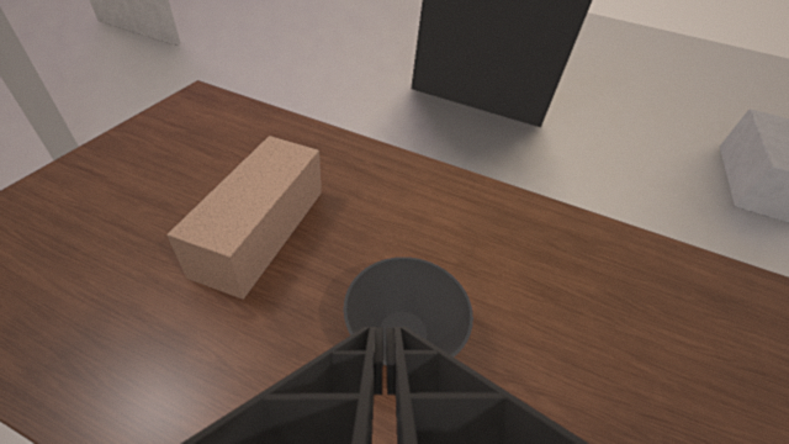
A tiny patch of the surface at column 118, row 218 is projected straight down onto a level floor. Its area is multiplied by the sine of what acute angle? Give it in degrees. 90 deg
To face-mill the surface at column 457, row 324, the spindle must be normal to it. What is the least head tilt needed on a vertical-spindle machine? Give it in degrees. 56 deg
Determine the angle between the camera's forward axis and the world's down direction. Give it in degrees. 44 deg
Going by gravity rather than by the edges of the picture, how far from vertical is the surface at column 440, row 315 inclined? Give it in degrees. 40 deg
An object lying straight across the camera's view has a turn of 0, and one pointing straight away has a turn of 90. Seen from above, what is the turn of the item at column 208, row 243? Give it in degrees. 71 deg
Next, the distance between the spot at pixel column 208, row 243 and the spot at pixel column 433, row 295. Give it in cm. 23.2 centimetres
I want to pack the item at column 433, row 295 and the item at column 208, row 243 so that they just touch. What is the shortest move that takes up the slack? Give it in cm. 11.2 centimetres
